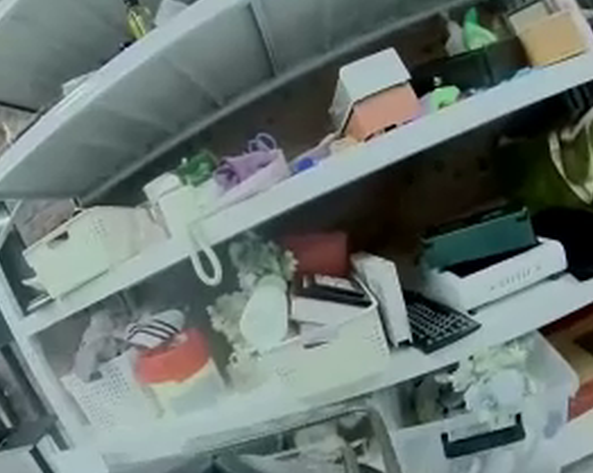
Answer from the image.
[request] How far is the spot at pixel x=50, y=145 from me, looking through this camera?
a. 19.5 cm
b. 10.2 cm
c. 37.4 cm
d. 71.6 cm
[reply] d. 71.6 cm
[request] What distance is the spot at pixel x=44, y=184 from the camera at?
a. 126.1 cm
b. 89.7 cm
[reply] b. 89.7 cm
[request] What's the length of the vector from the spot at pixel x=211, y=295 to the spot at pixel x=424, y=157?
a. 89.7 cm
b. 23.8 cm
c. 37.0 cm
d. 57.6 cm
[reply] a. 89.7 cm
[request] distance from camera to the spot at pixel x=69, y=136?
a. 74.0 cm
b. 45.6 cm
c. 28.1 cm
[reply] a. 74.0 cm
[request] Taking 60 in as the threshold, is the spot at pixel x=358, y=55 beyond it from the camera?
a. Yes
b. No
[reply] b. No
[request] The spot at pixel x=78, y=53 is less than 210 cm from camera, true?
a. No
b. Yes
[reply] b. Yes
